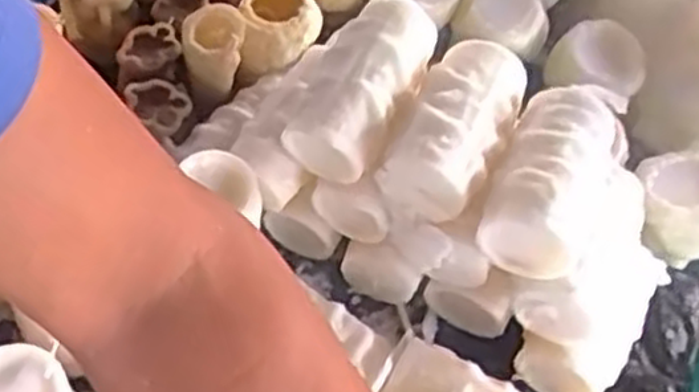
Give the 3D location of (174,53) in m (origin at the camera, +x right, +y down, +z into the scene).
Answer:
(-0.139, -0.114, 0.682)

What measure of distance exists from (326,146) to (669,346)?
0.31 meters

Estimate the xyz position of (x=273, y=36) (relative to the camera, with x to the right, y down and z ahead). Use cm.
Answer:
(-5.9, -12.4, 67.5)

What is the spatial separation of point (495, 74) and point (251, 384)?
344 mm

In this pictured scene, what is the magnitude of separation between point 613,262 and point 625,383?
99 millimetres

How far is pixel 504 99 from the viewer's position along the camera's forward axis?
1.941 ft

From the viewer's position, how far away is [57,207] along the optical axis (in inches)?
10.40

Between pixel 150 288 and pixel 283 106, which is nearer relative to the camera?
pixel 150 288

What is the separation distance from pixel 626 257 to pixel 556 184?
12.4 centimetres

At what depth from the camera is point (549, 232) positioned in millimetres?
541

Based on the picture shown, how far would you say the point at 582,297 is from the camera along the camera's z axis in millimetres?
577

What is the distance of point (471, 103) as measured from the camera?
57.0 centimetres

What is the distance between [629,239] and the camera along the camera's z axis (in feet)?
2.10

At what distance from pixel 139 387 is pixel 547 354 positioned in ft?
1.21

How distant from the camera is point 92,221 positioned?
0.889 feet

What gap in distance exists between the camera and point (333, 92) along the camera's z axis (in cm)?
55.9

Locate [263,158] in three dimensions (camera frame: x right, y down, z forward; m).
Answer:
(-0.060, -0.026, 0.599)

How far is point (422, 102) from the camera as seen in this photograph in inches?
22.45
